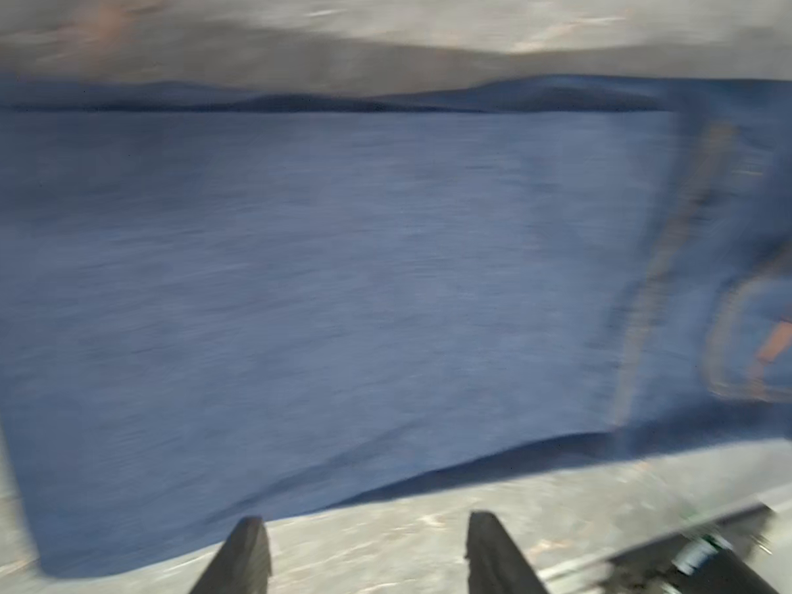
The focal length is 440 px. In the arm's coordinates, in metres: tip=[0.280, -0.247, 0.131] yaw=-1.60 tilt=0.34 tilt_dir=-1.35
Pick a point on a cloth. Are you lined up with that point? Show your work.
Cloth: at (297, 304)
Where the gripper would land: (277, 337)
Offset right in the picture ≈ 0.009 m
Offset up in the picture ≈ 0.012 m
Picture right, in the arm's axes = (cos(yaw), sin(yaw)) = (cos(-1.60), sin(-1.60)) = (-0.029, -1.000)
Picture up, in the arm's axes = (-sin(yaw), cos(yaw)) = (1.000, -0.029)
Move = offset right × picture right + offset up × picture up = 0.009 × (-0.029, -1.000) + 0.012 × (1.000, -0.029) = (0.012, -0.009) m
New position = tip + move = (0.280, -0.247) + (0.012, -0.009) = (0.292, -0.256) m
Length of the move = √(0.012² + (-0.009)²) = 0.015 m
Lined up (within 0.02 m)? 0.015 < 0.02, so yes
